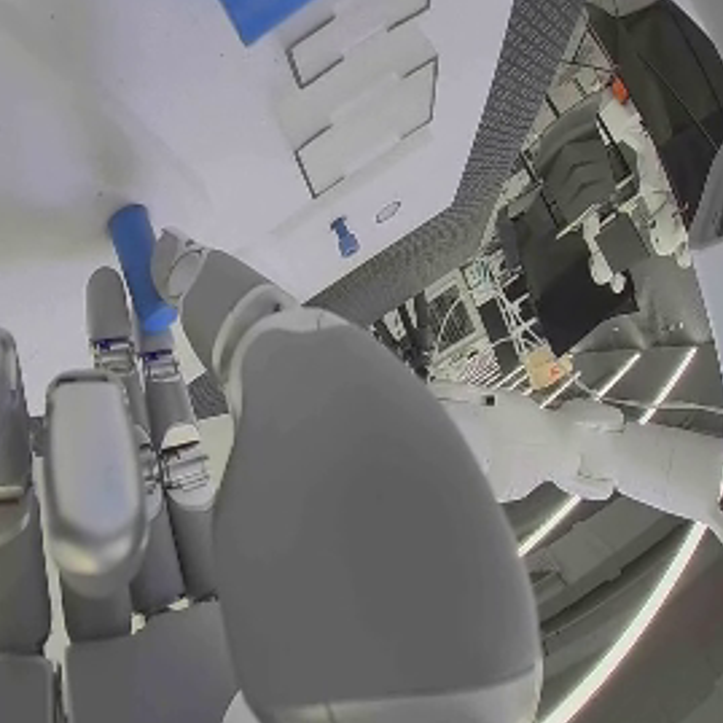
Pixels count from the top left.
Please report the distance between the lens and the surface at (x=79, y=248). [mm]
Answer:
About 119 mm.
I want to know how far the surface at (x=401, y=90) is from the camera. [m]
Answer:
Looks like 0.141 m.
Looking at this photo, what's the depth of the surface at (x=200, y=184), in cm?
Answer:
I'd estimate 14.0 cm.
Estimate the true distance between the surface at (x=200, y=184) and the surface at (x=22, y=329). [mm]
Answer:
Approximately 112 mm.
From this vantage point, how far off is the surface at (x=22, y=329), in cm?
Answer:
The surface at (x=22, y=329) sits about 12.8 cm away.
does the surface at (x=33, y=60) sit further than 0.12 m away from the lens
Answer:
no
